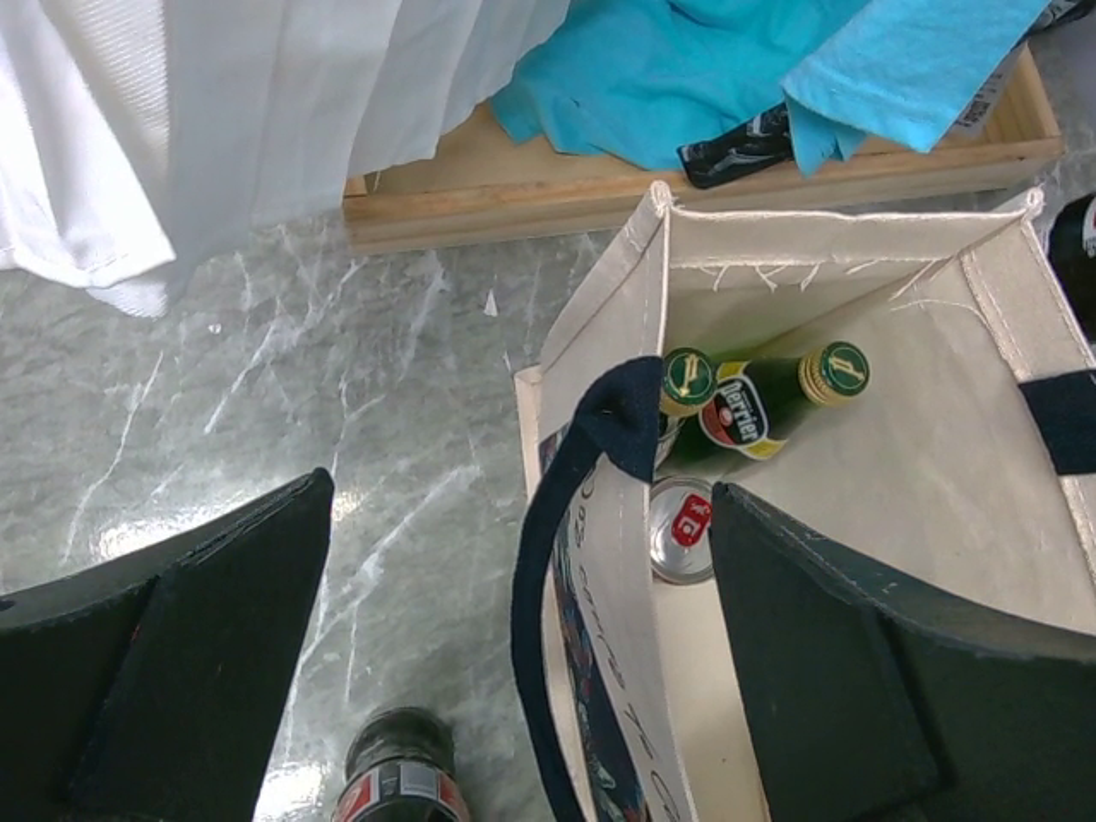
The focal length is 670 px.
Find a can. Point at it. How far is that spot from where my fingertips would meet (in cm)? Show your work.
Where the fingertips would meet: pixel (519, 495), depth ≈ 14.9 cm
Can: pixel (679, 521), depth ≈ 32.0 cm
Ahead = object depth - fingertip depth = 32.0 - 14.9 = 17.1 cm
Right of the fingertips ≈ 6.9 cm
Down from the fingertips ≈ 3.3 cm
Total distance = sqrt(ahead^2 + right^2 + down^2) = sqrt(17.1^2 + 6.9^2 + 3.3^2) = 18.7 cm
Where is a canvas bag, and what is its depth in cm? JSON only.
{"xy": [949, 475], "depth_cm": 29.1}
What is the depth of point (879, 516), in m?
0.336
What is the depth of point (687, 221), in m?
0.213
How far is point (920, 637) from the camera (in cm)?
6.6
